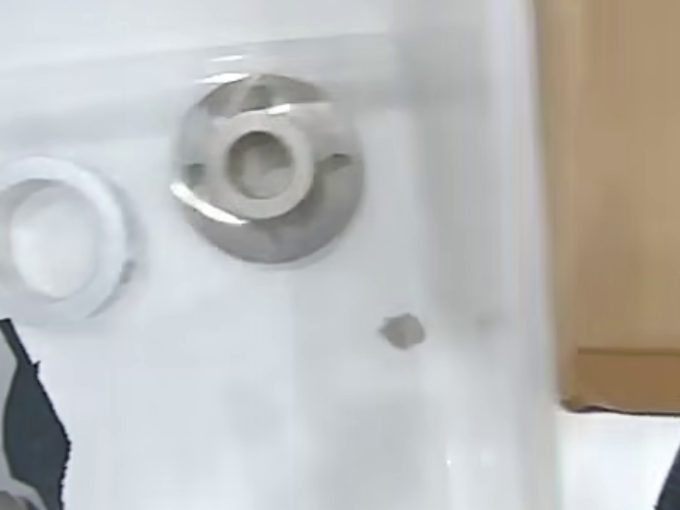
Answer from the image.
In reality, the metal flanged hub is 0.059 metres wide.
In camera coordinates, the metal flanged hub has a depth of 0.227 metres.
